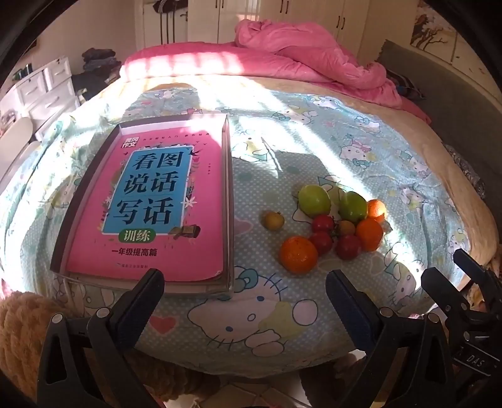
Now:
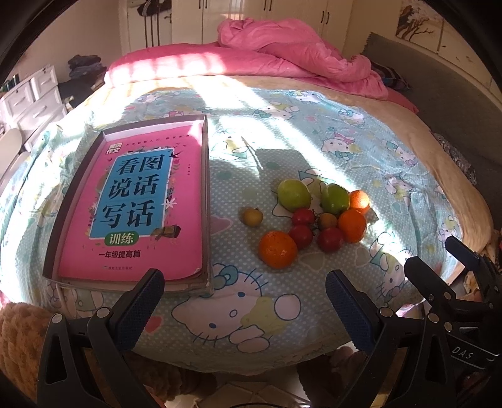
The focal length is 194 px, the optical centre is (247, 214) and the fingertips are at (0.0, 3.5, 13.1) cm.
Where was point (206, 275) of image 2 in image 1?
[228, 277]
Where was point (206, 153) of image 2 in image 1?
[228, 153]
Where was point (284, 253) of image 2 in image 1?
[305, 259]
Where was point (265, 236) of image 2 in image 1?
[287, 241]
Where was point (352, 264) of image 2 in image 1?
[367, 272]
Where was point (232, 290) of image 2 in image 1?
[251, 293]
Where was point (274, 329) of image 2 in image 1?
[290, 334]
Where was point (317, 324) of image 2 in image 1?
[331, 330]
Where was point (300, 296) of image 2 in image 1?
[318, 302]
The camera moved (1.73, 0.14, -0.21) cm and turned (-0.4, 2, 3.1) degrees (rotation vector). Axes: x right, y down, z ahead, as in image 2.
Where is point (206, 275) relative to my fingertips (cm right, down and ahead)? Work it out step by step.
In image 1: (228, 277)
Lens distortion: small
With the camera's turn undone = (228, 277) rotated by (0.4, -2, -3.1) degrees = (225, 277)
Disparity in x = 225 - 206 = 19 px
Pixels from centre = 225 - 247 = -22 px
Depth = (focal length * move right - pixels from centre * move ahead) / disparity = (194 * 1.73 - (-22) * (-0.21)) / 19 = (335.62 - 4.62) / 19 = 331 / 19 = 17.4 cm
Right of the camera ≈ -3.9 cm
Down from the camera ≈ 5.7 cm
From the fingertips = (right, down, depth) - fingertips = (-3.9, 5.7, 17.4) - (0.0, 3.5, 13.1) = (-3.9, 2.2, 4.3) cm
Would the fingertips close on that exact spot? no
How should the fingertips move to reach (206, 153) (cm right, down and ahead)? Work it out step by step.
In image 1: (228, 153)
Lens distortion: too large to triangulate
Depth ≈ 25.4 cm
Right of the camera ≈ -5.6 cm
Down from the camera ≈ -8.5 cm
From the fingertips = (right, down, depth) - fingertips = (-5.6, -8.5, 25.4) - (0.0, 3.5, 13.1) = (-5.6, -12.0, 12.3) cm
Would the fingertips close on that exact spot? no
